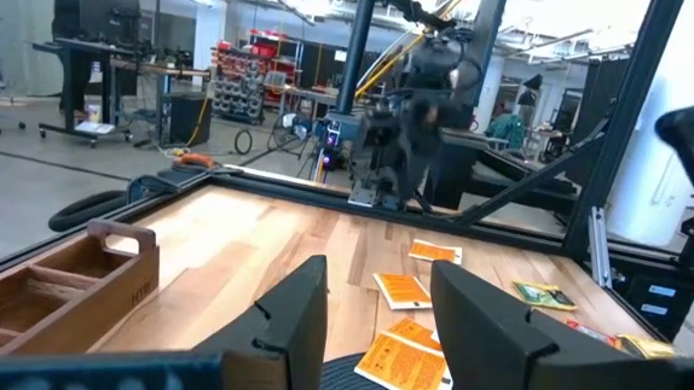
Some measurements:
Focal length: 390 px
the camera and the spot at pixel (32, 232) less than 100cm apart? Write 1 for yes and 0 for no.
0
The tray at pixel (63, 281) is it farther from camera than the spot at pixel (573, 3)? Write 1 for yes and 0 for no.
0
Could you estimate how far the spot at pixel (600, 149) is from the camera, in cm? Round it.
About 65cm from the camera.
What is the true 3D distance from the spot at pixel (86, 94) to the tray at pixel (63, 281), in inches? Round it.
Just about 153in.
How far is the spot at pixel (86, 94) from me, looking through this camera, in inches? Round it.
It's 135in away.
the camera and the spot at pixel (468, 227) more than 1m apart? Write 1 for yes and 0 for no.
0
